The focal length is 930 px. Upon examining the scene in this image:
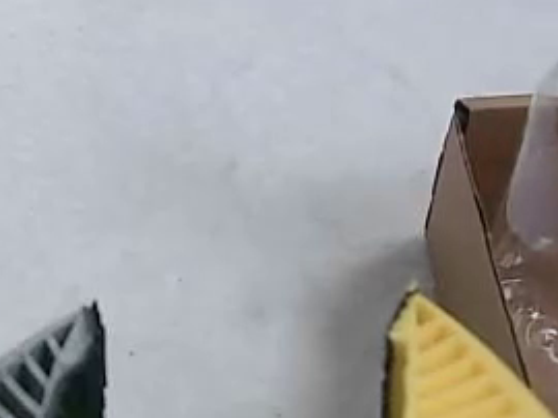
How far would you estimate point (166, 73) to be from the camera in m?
0.311

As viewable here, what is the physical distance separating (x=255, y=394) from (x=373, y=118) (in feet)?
0.345

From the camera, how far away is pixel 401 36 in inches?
12.96

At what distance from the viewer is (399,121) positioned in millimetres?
303

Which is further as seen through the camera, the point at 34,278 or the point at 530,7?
the point at 530,7

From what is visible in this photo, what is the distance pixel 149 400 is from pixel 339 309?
0.188 ft

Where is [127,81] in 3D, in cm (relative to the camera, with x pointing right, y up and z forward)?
(-5.1, 4.2, 30.7)

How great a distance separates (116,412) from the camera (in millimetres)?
232

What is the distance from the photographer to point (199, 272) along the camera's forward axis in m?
0.260

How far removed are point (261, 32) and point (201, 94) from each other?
0.123 feet

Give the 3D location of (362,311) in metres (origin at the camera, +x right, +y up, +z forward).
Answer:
(0.022, -0.027, 0.257)

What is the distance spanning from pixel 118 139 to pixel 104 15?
0.061 metres

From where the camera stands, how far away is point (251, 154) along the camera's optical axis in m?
0.290

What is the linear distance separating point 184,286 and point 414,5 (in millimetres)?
146

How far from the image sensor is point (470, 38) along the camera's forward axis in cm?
33.0

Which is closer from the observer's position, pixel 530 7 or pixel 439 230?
pixel 439 230

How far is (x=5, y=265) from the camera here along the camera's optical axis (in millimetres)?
257

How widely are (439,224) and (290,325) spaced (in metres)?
0.047

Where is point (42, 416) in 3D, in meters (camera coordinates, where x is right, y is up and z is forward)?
(-0.026, -0.023, 0.103)

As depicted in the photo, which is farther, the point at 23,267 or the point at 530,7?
the point at 530,7

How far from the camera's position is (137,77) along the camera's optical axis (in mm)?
308
